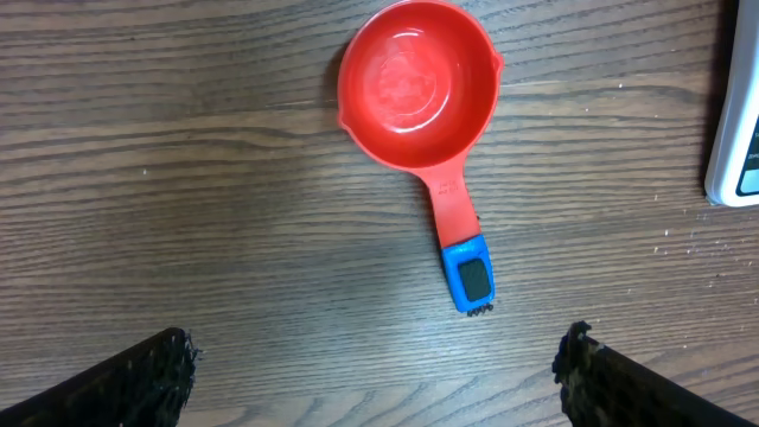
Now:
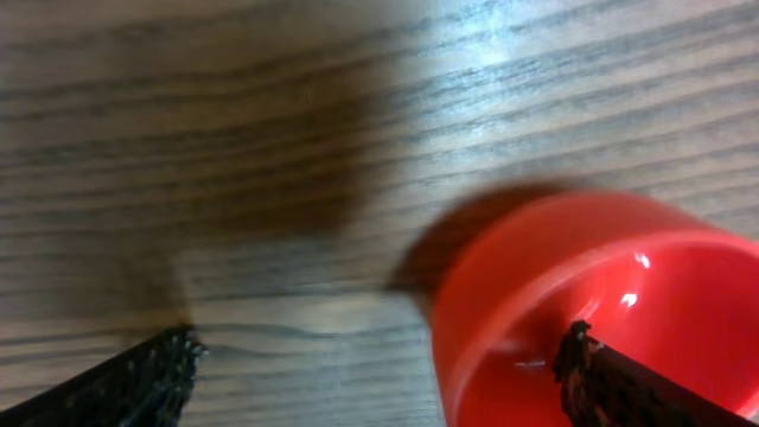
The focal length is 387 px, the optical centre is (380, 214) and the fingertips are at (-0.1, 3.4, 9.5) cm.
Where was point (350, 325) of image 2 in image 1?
[310, 129]
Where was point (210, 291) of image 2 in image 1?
[235, 105]
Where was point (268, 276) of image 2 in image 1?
[265, 97]
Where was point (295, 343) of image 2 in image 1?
[281, 140]
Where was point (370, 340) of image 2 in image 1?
[322, 139]
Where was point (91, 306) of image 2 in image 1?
[172, 114]
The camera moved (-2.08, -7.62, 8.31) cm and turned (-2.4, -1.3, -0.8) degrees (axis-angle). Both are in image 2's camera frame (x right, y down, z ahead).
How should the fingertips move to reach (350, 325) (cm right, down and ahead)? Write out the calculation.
Same point in image 1: (310, 129)
Lens distortion: small
With the camera's turn undone = (310, 129) rotated by (2.4, 1.3, 0.8) degrees = (320, 111)
Shift in y = 111 - 325 = -214 px
Pixels from centre = 111 - 214 = -103 px
Depth = (focal length * move down - pixels from centre * move ahead) / shift = (387 * (-7.62) - (-103) * 8.31) / (-214) = (-2948.94 - (-855.93)) / (-214) = -2093.01 / (-214) = 9.8 cm
Right of the camera = (x - centre x) * depth / focal length = (350 - 380) * 9.8 / 387 = -0.8 cm
Down from the camera = (y - centre y) * depth / focal length = (325 - 214) * 9.8 / 387 = 2.8 cm
From the fingertips = (right, down, depth) - fingertips = (-0.8, 2.8, 9.8) - (-0.1, 3.4, 9.5) = (-0.7, -0.6, 0.3) cm
Would closing now pinch that exact spot? yes
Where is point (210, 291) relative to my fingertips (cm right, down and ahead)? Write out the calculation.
Same point in image 1: (235, 105)
Lens distortion: small
With the camera's turn undone = (235, 105) rotated by (2.4, 1.3, 0.8) degrees = (245, 86)
Shift in y = 86 - 291 = -205 px
Pixels from centre = 86 - 214 = -128 px
Depth = (focal length * move down - pixels from centre * move ahead) / shift = (387 * (-7.62) - (-128) * 8.31) / (-205) = (-2948.94 - (-1063.68)) / (-205) = -1885.26 / (-205) = 9.2 cm
Right of the camera = (x - centre x) * depth / focal length = (210 - 380) * 9.2 / 387 = -4.0 cm
Down from the camera = (y - centre y) * depth / focal length = (291 - 214) * 9.2 / 387 = 1.8 cm
From the fingertips = (right, down, depth) - fingertips = (-4.0, 1.8, 9.2) - (-0.1, 3.4, 9.5) = (-3.9, -1.6, -0.3) cm
Would closing now pinch that exact spot? maybe
